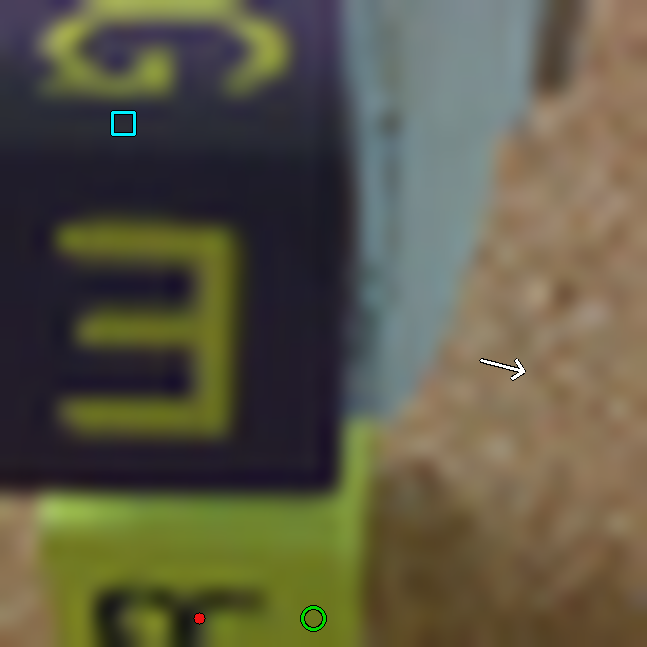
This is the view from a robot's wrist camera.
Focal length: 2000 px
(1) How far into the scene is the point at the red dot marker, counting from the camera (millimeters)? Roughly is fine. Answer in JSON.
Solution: {"answer_mm": 220}
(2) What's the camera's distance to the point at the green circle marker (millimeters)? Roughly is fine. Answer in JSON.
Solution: {"answer_mm": 219}
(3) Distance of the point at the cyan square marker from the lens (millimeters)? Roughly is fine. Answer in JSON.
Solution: {"answer_mm": 186}
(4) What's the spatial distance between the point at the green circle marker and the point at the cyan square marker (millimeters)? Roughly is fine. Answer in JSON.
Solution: {"answer_mm": 63}
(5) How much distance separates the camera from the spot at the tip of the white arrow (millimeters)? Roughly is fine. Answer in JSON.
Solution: {"answer_mm": 264}
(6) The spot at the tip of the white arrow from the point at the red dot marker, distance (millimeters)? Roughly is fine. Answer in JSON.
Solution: {"answer_mm": 65}
